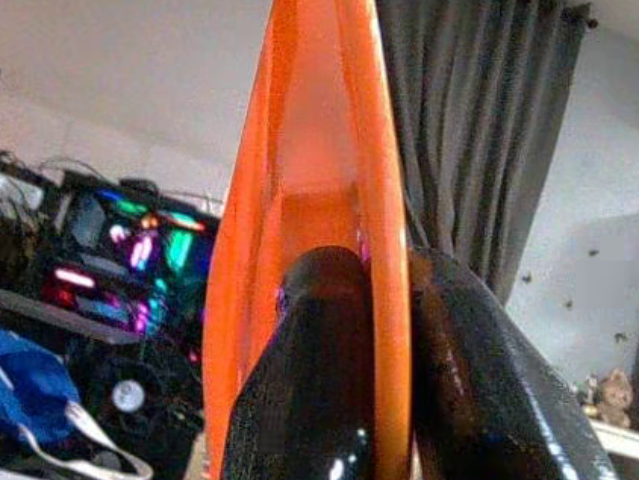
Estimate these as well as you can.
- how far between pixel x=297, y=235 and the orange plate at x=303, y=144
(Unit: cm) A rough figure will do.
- They're about 2 centimeters apart.
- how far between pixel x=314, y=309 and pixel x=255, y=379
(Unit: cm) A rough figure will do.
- They're about 1 centimeter apart.
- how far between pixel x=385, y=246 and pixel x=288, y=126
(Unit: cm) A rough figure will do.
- They're about 9 centimeters apart.
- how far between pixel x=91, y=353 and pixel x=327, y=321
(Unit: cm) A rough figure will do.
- They're about 101 centimeters apart.
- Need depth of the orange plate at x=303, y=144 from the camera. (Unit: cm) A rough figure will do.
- The orange plate at x=303, y=144 sits about 14 centimeters away.
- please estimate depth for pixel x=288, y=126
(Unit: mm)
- Pixel x=288, y=126 sits about 148 millimeters away.
